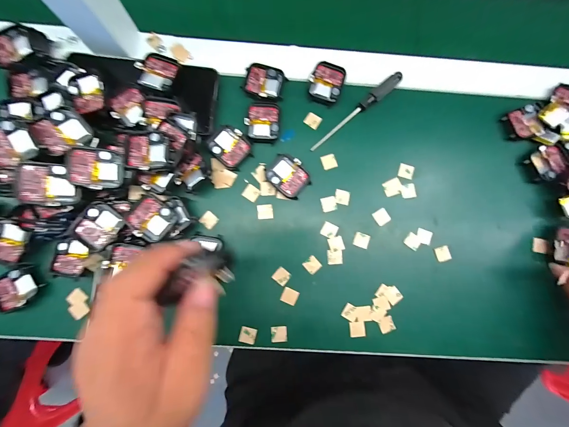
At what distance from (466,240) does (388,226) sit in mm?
90

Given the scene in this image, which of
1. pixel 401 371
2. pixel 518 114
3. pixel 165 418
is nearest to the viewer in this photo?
pixel 165 418

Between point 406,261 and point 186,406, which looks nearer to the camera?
point 186,406

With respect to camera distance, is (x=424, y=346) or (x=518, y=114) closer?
(x=424, y=346)

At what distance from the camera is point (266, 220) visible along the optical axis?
0.913 ft

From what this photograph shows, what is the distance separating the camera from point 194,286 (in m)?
0.154

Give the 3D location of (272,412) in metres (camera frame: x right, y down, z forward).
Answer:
(-0.014, 0.236, 0.303)

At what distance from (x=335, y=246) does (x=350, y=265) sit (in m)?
0.027

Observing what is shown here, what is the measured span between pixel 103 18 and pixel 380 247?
1.165 feet

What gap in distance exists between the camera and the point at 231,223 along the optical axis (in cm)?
27.7

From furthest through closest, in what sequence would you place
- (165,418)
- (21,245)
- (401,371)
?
(401,371), (21,245), (165,418)

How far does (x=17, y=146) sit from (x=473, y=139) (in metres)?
0.455

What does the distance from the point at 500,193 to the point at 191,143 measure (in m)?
0.346

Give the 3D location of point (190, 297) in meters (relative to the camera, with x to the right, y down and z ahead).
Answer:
(-0.057, 0.050, 0.153)

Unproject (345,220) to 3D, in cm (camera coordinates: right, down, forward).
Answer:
(6.7, 0.8, 28.0)

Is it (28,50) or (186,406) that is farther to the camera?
(28,50)

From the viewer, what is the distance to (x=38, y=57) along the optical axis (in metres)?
0.266

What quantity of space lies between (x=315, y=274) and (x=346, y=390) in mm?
144

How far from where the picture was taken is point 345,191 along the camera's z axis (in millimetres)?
284

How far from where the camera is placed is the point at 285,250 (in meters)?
0.276

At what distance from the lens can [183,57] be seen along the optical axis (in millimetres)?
293

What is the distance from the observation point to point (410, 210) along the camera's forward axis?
0.285 m

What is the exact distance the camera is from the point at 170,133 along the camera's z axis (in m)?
0.246
